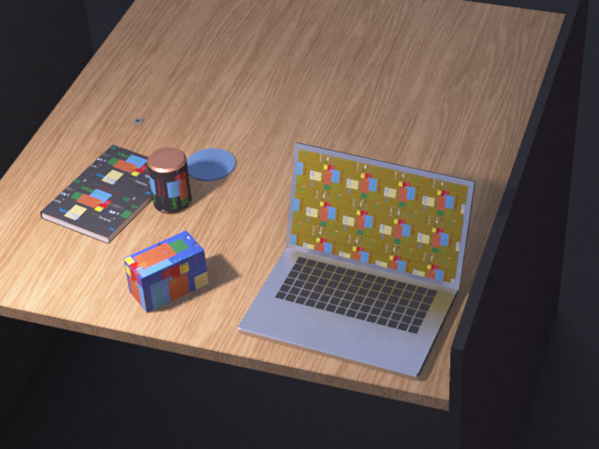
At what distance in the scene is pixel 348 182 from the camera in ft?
8.276

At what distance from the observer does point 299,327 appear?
2.458 m

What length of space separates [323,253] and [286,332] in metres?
0.202

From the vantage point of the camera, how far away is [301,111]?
2.942 metres

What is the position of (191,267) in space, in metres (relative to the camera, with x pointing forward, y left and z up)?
(2.519, 0.190, -0.075)

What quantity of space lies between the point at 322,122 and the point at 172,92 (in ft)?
1.109

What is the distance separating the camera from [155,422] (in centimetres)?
353.7

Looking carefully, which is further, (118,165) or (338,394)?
(338,394)

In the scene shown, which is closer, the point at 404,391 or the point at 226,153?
the point at 404,391

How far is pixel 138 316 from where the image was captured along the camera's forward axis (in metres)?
2.515

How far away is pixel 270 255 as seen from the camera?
2.617 m

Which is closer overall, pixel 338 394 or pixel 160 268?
pixel 160 268

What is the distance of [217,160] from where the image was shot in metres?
2.828

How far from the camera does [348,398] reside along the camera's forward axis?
356.5 cm

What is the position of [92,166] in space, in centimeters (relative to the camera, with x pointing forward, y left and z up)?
(281.1, 40.7, 11.3)

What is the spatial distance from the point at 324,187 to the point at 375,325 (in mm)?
271

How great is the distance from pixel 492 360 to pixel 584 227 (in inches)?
57.83
